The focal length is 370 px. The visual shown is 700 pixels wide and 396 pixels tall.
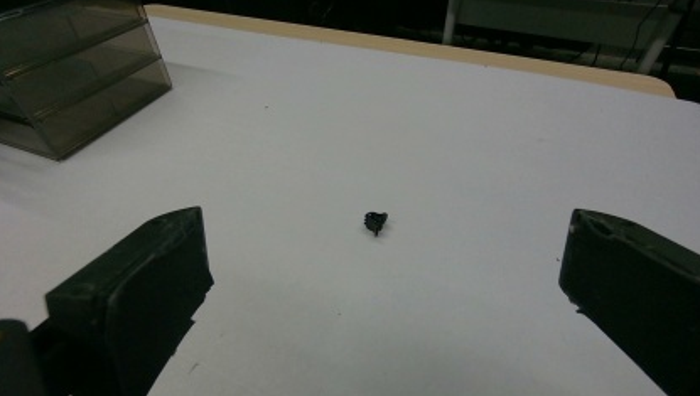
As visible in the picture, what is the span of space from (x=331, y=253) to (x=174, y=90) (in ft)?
0.887

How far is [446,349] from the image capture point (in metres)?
0.179

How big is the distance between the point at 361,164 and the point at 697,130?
28.3cm

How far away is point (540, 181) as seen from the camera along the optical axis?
26.3 centimetres

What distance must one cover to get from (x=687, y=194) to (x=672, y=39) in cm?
131.3

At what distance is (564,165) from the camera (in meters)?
0.275

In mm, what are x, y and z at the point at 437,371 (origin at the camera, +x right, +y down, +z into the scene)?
(41, 82, 172)

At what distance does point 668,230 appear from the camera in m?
0.229

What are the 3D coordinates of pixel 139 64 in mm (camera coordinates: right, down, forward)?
(-194, -123, 335)

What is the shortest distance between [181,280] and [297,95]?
1.014 ft

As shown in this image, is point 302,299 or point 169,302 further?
point 302,299

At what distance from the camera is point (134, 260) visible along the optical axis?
64mm

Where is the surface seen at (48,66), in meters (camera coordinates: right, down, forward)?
(-0.222, -0.097, 0.267)

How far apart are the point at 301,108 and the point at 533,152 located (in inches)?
8.03

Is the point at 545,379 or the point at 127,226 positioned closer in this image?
the point at 545,379

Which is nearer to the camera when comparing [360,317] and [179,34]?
[360,317]

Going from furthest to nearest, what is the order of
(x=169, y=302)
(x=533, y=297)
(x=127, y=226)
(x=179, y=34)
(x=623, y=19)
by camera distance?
(x=623, y=19), (x=179, y=34), (x=127, y=226), (x=533, y=297), (x=169, y=302)

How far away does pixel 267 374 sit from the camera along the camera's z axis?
0.567 ft

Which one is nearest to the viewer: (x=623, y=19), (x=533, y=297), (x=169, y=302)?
(x=169, y=302)

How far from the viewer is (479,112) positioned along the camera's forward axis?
330 mm

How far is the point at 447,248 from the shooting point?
0.731 ft

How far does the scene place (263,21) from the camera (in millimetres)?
518

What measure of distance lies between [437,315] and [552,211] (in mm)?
115
